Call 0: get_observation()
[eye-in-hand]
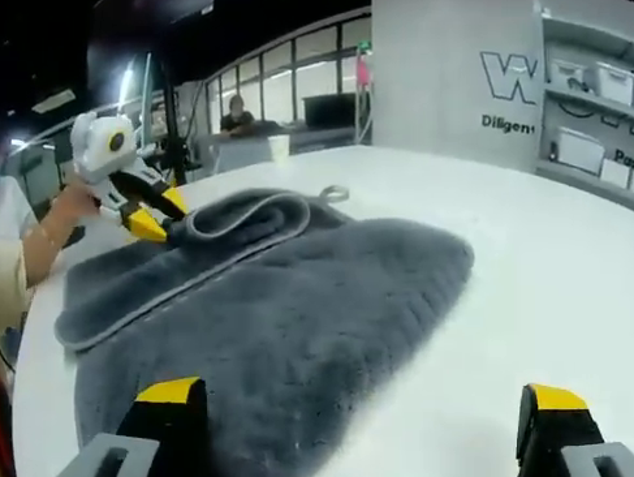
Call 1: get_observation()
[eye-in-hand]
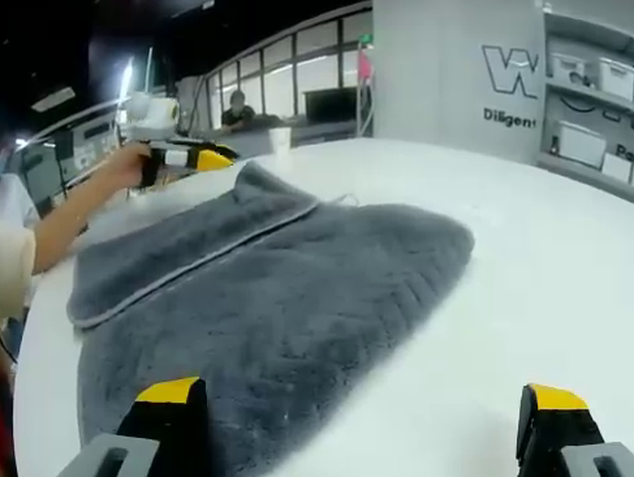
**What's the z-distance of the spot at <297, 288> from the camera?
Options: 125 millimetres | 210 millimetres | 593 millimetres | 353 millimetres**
210 millimetres

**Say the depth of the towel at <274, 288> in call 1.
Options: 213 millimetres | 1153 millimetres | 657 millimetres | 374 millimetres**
213 millimetres

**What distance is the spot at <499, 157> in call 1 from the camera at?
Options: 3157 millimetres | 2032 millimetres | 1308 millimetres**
2032 millimetres

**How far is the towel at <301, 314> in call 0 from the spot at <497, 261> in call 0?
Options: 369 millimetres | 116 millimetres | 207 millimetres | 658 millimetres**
207 millimetres

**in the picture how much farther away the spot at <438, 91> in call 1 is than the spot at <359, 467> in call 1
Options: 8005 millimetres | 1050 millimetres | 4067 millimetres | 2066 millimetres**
2066 millimetres

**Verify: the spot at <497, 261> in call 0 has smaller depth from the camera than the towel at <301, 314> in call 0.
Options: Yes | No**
No

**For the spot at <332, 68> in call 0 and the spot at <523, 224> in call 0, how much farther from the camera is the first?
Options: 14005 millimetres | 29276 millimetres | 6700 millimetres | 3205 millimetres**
3205 millimetres

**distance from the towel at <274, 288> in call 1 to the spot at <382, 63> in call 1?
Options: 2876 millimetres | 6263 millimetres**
2876 millimetres

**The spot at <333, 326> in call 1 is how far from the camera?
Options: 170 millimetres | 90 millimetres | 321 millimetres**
170 millimetres

